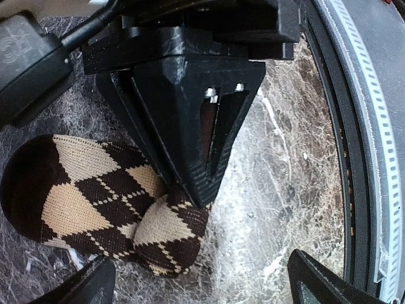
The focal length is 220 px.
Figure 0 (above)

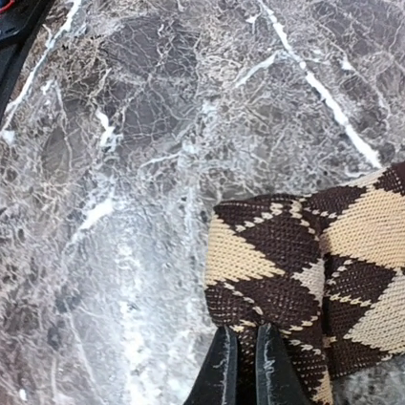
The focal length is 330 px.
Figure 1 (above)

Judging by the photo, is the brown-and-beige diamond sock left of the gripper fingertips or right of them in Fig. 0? Left
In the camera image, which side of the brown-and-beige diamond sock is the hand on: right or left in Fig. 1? Left
